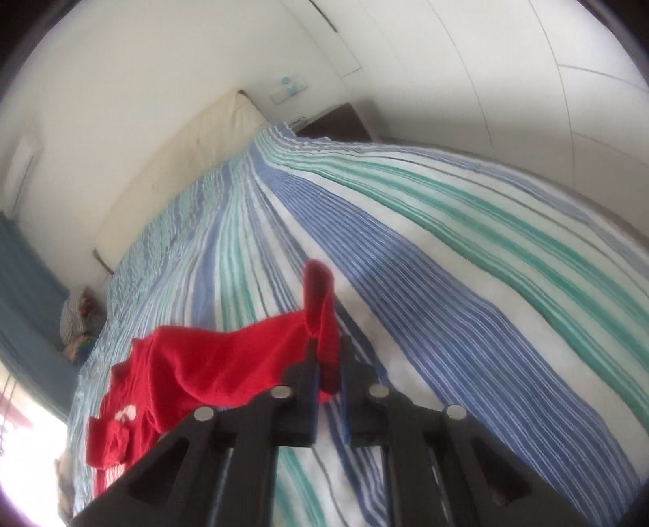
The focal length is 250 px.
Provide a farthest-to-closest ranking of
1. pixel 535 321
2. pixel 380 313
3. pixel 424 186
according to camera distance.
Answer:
pixel 424 186, pixel 380 313, pixel 535 321

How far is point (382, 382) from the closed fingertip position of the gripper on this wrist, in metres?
0.04

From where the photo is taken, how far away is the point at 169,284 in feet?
1.70

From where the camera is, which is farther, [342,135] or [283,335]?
[342,135]

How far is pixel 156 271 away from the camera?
0.91 m

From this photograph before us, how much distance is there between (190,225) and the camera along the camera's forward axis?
3.438ft

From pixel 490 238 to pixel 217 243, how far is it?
0.48 metres

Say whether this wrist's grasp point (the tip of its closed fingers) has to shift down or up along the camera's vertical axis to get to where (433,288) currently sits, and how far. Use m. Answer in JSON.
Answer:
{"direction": "up", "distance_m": 0.031}

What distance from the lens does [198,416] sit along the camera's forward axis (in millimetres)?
62

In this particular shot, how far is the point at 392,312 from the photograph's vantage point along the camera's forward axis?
151 mm

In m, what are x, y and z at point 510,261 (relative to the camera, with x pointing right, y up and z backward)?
(0.111, 0.011, -0.121)

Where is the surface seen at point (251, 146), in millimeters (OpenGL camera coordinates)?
(-406, 718, -1169)

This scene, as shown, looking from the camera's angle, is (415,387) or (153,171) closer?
(415,387)

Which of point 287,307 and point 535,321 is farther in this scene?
point 287,307

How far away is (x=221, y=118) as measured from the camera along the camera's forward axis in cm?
117.3

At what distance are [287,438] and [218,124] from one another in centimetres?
161.7

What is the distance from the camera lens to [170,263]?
0.83m

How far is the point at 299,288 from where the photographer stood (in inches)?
8.59

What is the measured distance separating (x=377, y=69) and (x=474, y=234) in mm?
1373

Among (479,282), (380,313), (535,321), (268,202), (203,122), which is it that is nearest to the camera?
(535,321)

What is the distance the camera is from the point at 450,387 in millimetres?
103

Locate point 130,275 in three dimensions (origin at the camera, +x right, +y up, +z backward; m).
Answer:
(-1.216, 0.025, -1.196)

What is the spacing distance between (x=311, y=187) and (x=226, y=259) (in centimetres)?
17.1

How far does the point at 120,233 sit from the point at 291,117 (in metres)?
1.45

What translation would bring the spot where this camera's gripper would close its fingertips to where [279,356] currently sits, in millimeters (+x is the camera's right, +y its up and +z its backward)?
(-33, -16, -31)

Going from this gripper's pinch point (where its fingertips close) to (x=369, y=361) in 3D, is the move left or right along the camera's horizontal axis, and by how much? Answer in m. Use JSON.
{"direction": "right", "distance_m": 0.024}

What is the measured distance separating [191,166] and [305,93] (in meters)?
0.89
